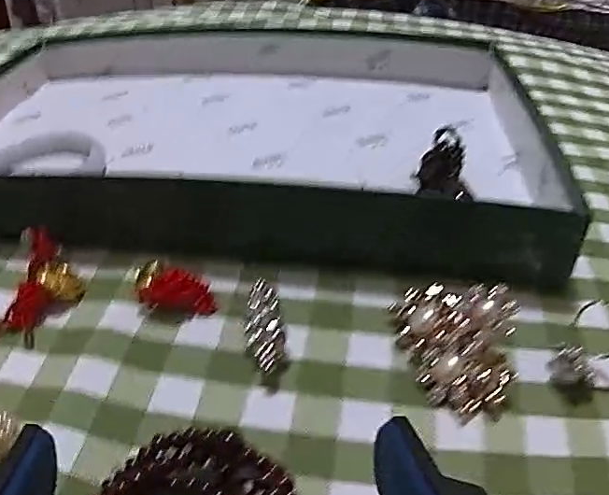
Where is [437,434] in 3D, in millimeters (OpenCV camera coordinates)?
(40, 53, 157)

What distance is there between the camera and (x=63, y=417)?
15.5 centimetres

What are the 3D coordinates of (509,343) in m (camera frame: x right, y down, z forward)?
(0.071, 0.031, 0.186)

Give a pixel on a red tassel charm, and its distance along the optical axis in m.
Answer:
[33, 294], 0.190 m

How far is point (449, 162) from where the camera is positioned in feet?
0.85

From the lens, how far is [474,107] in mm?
343

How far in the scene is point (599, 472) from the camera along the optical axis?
144 mm

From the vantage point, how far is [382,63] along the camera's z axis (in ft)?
1.21

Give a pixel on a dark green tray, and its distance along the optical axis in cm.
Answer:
[229, 219], 20.7 cm

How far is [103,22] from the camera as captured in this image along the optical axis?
52.9cm

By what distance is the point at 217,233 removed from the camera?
0.21 m

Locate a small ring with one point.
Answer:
(579,364)

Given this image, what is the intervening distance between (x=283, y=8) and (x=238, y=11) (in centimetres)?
4.7

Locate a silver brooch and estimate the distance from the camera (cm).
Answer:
(265, 327), 18.5 cm

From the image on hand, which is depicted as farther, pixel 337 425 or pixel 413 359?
pixel 413 359

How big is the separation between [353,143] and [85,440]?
20.4 centimetres

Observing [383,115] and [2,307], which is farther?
[383,115]

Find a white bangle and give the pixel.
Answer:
[39,148]

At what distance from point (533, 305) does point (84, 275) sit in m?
0.17

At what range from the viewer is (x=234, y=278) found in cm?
21.1

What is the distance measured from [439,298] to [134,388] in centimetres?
10.3

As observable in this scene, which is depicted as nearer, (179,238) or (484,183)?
(179,238)
